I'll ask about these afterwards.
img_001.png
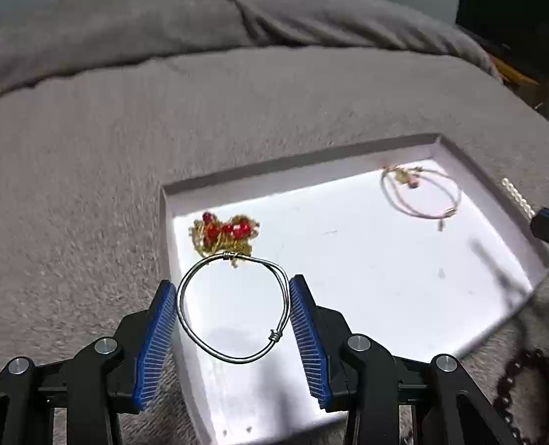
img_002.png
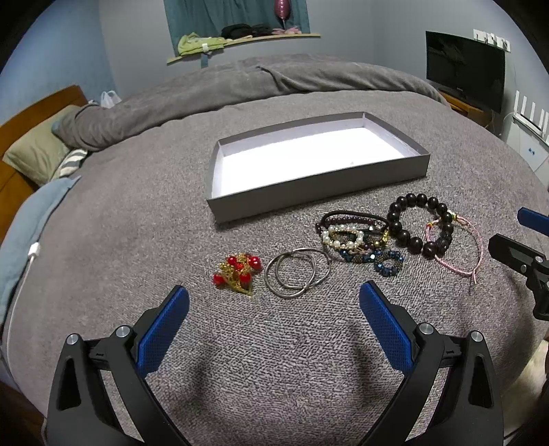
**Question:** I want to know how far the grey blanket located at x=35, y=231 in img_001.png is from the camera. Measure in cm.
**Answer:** 22.0

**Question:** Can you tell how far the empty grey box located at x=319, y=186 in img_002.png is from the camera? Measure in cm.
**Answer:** 22.1

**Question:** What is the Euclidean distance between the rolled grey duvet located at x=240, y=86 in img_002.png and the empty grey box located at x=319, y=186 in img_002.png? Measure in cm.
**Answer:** 64.0

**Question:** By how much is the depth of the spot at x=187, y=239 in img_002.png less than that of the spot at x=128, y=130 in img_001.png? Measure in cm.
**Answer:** 9.8

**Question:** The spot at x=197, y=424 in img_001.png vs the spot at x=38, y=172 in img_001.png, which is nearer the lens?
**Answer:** spot at x=197, y=424 in img_001.png

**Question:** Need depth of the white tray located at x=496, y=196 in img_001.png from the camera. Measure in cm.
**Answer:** 24.0

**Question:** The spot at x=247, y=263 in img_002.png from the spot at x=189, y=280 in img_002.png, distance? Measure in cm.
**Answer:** 6.5

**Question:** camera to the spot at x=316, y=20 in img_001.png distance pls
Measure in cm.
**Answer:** 54.1

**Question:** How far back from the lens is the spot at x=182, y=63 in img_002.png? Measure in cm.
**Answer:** 152.2

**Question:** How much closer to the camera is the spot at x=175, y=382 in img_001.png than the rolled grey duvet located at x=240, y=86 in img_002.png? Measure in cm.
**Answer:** 47.2

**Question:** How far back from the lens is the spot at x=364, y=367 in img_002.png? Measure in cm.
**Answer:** 11.0

